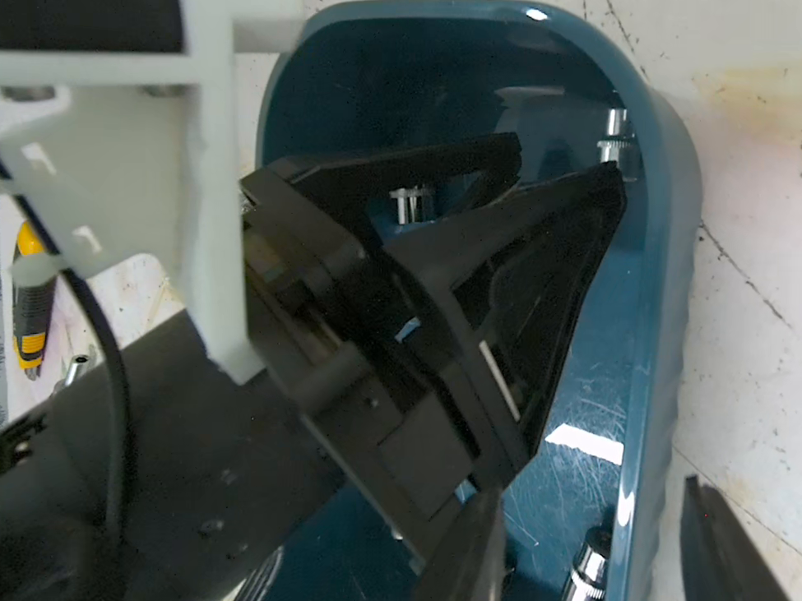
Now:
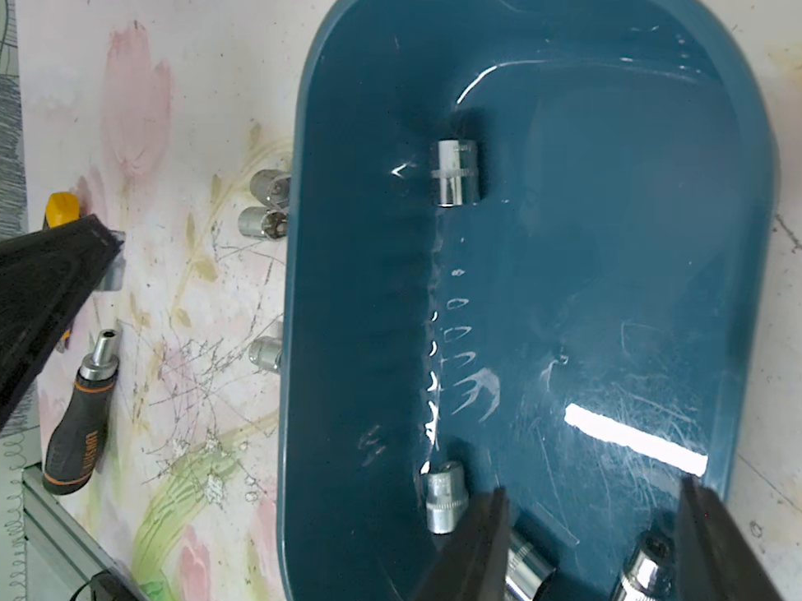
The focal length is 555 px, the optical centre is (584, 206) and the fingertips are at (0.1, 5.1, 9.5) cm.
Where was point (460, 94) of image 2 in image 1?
[416, 119]
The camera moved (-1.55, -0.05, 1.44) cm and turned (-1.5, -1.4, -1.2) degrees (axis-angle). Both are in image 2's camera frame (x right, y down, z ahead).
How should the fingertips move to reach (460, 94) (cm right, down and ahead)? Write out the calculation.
Same point in image 1: (416, 119)
Lens distortion: small
With the camera's turn undone = (416, 119) rotated by (1.5, 1.4, 1.2) degrees = (432, 101)
Disparity in x = 432 - 460 = -28 px
Pixels from centre = 432 - 584 = -152 px
Depth = (focal length · move right - pixels from centre · move ahead) / disparity = (555 · (-1.55) - (-152) · 1.44) / (-28) = (-860.25 - (-218.88)) / (-28) = -641.37 / (-28) = 22.9 cm
Right of the camera ≈ -5.1 cm
Down from the camera ≈ -4.3 cm
From the fingertips = (right, down, depth) - fingertips = (-5.1, -4.3, 22.9) - (0.1, 5.1, 9.5) = (-5.2, -9.4, 13.4) cm
Between the fingers? no
